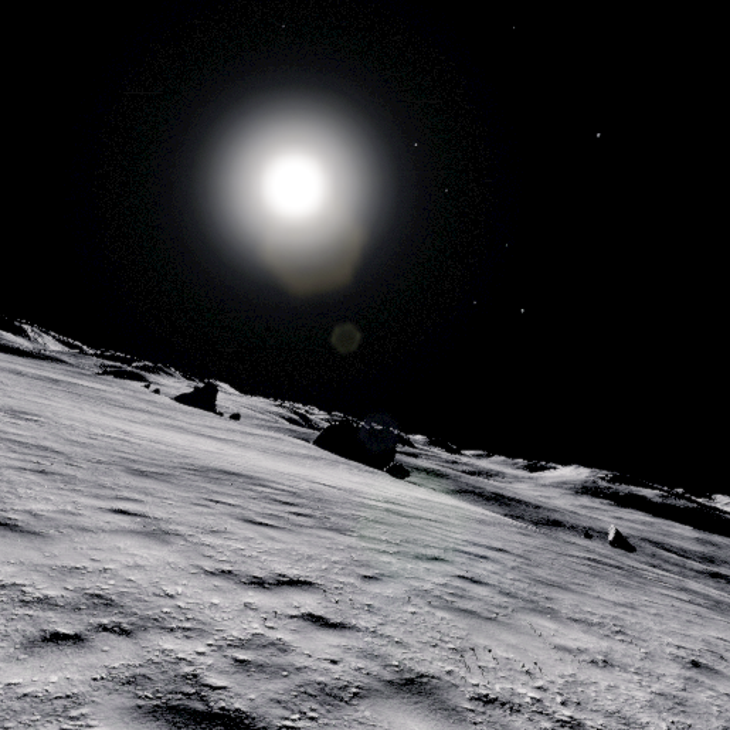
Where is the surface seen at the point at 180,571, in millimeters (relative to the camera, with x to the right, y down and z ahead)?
(-2070, 2352, 4980)

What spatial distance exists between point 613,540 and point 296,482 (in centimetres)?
4144

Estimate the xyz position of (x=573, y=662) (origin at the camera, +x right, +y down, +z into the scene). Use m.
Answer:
(2.37, 3.43, 5.08)

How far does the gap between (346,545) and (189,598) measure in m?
4.23

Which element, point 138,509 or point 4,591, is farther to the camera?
point 138,509

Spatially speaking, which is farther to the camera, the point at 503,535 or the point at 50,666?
the point at 503,535

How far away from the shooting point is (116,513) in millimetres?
6771

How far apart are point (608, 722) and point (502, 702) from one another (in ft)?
3.28

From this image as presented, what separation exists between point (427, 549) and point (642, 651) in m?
4.18

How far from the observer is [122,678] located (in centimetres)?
291

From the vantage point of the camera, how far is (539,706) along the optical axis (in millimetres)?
3869

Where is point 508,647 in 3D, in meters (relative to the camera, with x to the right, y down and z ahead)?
(1.62, 3.24, 5.06)

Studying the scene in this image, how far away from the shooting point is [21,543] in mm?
4756

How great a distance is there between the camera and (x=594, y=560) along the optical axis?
16.6 meters

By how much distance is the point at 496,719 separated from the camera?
350 centimetres

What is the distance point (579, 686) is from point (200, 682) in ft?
12.2

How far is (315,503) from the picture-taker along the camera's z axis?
12.2 meters

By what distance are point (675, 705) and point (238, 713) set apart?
458 cm

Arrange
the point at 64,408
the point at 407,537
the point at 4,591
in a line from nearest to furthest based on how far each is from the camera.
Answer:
the point at 4,591 → the point at 407,537 → the point at 64,408

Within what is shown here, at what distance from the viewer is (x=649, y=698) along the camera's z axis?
462cm

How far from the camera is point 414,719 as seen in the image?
3.23 m

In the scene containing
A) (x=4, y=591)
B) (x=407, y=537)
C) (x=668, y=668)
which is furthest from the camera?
(x=407, y=537)

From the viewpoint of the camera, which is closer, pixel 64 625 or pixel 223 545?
pixel 64 625
